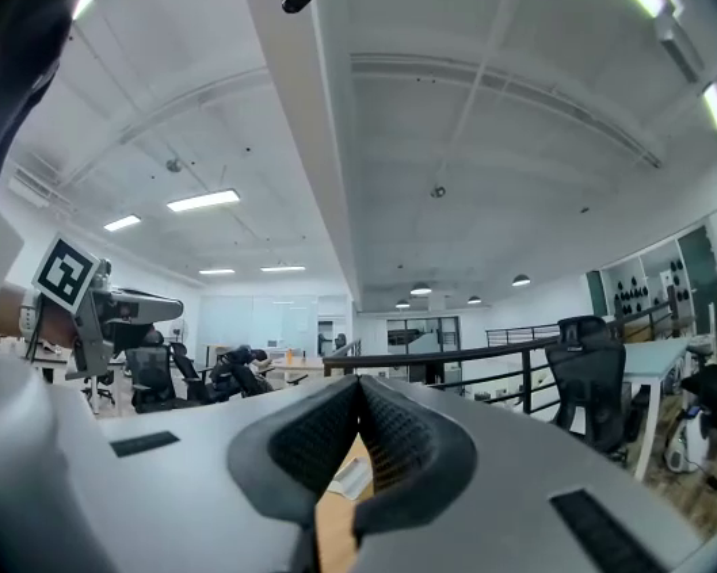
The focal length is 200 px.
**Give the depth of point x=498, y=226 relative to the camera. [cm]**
420 centimetres

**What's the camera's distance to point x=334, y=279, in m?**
6.10 metres

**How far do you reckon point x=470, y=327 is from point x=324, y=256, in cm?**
568 centimetres

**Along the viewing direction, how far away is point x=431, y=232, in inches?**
180 inches

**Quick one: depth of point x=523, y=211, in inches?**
140 inches

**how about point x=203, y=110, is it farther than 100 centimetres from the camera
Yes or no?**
yes

